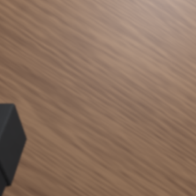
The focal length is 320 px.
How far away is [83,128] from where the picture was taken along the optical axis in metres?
0.176

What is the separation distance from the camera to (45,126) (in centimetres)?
17.4

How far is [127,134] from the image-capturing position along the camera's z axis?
0.178 meters

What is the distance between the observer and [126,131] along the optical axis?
179 mm
